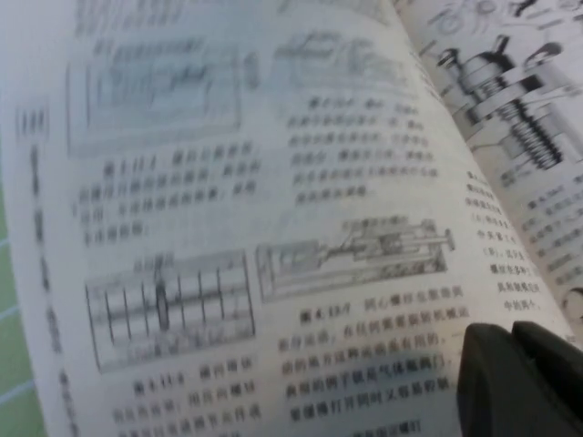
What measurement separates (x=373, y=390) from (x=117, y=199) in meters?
0.078

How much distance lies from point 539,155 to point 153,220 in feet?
0.475

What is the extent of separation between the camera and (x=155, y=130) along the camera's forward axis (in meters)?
0.146

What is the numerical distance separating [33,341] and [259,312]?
0.055 meters

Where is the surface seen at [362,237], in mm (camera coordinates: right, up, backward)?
(19, -3, -141)

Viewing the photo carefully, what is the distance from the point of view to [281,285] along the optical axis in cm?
13.4

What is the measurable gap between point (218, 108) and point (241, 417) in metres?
0.080

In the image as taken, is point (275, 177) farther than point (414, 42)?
No

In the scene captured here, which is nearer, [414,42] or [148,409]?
[148,409]

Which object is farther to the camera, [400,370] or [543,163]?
[543,163]

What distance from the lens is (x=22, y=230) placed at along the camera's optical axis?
14.1cm

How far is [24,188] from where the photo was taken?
14.4 centimetres

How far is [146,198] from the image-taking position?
139 mm

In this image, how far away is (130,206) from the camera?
0.456 ft

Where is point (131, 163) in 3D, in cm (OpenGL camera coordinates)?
(-4.0, 1.6, -14.3)

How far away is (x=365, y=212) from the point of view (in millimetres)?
144

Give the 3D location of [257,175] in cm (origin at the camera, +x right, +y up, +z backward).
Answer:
(-0.8, 1.3, -14.3)

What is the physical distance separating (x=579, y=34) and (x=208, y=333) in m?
0.198

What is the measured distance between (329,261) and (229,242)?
2.5 cm

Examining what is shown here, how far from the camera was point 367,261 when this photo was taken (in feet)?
0.456

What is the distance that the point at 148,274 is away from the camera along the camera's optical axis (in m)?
0.133
